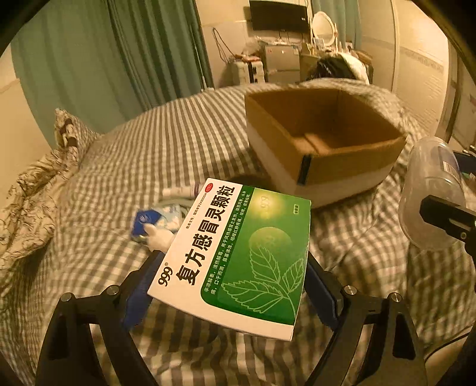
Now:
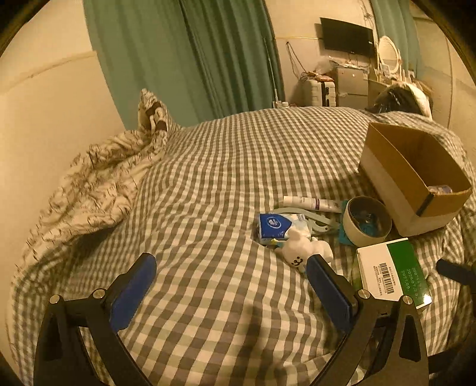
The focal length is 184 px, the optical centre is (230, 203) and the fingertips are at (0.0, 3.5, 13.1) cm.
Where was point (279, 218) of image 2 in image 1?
[152, 213]
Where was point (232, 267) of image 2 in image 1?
[97, 267]
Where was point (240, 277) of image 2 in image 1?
[100, 275]
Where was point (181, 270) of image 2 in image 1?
[65, 274]
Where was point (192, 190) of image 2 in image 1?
[91, 200]
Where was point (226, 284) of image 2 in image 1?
[88, 282]
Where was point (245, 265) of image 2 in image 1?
[108, 264]
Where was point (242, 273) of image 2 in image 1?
[103, 272]
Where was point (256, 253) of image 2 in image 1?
[122, 251]
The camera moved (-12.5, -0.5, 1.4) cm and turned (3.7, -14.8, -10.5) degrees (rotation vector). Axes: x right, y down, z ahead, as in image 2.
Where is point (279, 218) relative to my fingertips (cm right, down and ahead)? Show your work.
Same point in image 1: (152, 213)
Lens distortion: too large to triangulate
Depth ≈ 26.5 cm
Right of the camera ≈ 7.3 cm
Down from the camera ≈ 2.2 cm
From the fingertips = (right, down, depth) - fingertips = (7.3, 2.2, 26.5) - (0.0, 3.5, 13.1) = (7.3, -1.3, 13.4) cm
Between the fingers? no
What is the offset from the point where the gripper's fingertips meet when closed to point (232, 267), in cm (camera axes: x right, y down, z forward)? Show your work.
Same point in image 1: (97, 267)
Lens distortion: too large to triangulate
Depth ≈ 18.2 cm
Right of the camera ≈ 0.2 cm
Down from the camera ≈ 6.7 cm
From the fingertips = (right, down, depth) - fingertips = (0.2, 6.7, 18.2) - (0.0, 3.5, 13.1) = (0.2, 3.2, 5.1) cm
Between the fingers? no
